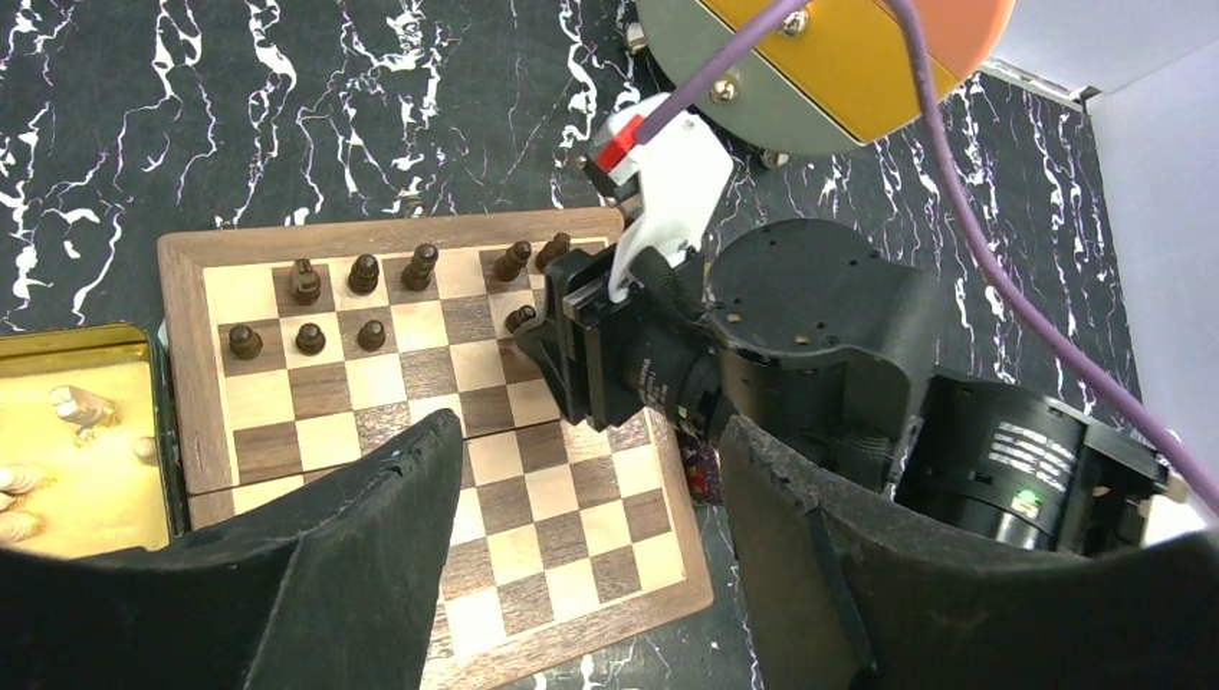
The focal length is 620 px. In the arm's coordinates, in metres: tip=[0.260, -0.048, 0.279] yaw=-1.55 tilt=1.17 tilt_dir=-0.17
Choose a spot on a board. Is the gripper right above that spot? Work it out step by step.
Board: pixel (577, 561)
Spot straight below the gripper: (418, 475)
Gap right in the image ~ 0.096 m
Gap up in the image ~ -0.052 m
Image right, in the arm's axes = (cos(yaw), sin(yaw)) = (cos(-1.55), sin(-1.55)) = (0.021, -1.000)
Image up, in the arm's axes = (-sin(yaw), cos(yaw)) = (1.000, 0.021)
Move = gap right * image right + gap up * image up = 0.096 * (0.021, -1.000) + (-0.052) * (1.000, 0.021) = (-0.050, -0.097) m
Goal = tip + move = (0.260, -0.048) + (-0.050, -0.097) = (0.210, -0.145) m
Length of the move = sqrt((-0.050)**2 + (-0.097)**2) = 0.109 m
Lined up (within 0.02 m)? 0.109 >= 0.02, so no
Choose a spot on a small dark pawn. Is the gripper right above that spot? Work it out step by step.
Small dark pawn: pixel (513, 259)
Spot straight below the gripper: (418, 475)
Gap right in the image ~ 0.040 m
Gap up in the image ~ 0.129 m
Image right, in the arm's axes = (cos(yaw), sin(yaw)) = (cos(-1.55), sin(-1.55)) = (0.021, -1.000)
Image up, in the arm's axes = (-sin(yaw), cos(yaw)) = (1.000, 0.021)
Move = gap right * image right + gap up * image up = 0.040 * (0.021, -1.000) + 0.129 * (1.000, 0.021) = (0.130, -0.037) m
Goal = tip + move = (0.260, -0.048) + (0.130, -0.037) = (0.390, -0.085) m
Length of the move = sqrt(0.130**2 + (-0.037)**2) = 0.135 m
Lined up (within 0.02 m)? 0.135 >= 0.02, so no
